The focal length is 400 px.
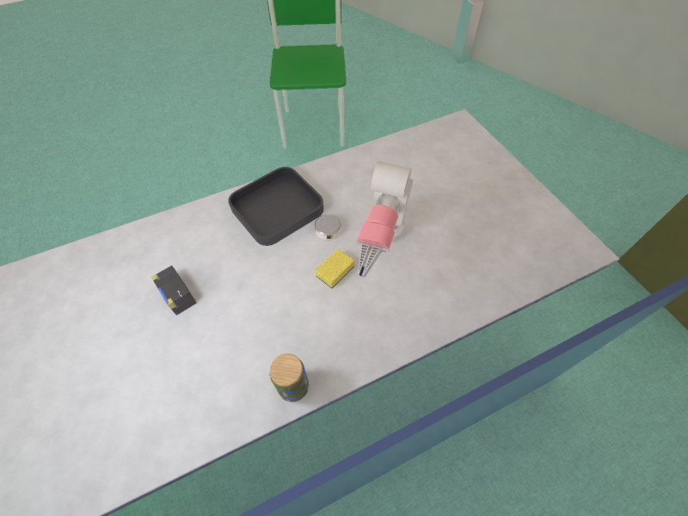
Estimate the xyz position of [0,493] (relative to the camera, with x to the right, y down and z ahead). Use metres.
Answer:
(-0.780, 0.534, 0.897)

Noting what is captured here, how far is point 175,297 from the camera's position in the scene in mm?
1088

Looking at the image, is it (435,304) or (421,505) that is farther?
(421,505)

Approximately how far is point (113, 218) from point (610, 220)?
9.429 ft

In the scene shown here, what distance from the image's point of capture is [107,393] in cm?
101.6

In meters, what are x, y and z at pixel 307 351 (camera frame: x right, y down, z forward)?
(-0.099, 0.253, 1.071)

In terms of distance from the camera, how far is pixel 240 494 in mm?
1547

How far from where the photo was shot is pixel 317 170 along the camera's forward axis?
1.44 m

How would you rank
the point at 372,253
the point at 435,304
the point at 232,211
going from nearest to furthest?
the point at 372,253, the point at 435,304, the point at 232,211

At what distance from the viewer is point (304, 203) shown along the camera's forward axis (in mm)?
1355

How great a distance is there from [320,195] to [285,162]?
1332mm

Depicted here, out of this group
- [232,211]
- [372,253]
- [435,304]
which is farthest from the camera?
[232,211]

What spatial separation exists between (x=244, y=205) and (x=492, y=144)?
95.5cm

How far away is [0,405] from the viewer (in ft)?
3.29

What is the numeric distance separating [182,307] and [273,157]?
1658 mm

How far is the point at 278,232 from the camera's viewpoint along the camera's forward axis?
1.24 meters

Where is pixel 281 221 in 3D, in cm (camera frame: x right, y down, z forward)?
(-20.7, -12.1, 131.3)

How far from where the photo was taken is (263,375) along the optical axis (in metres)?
1.04

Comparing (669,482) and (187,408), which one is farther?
(669,482)

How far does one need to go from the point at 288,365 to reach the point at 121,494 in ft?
1.55

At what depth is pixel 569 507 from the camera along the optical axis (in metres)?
1.51

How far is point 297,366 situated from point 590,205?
7.154ft
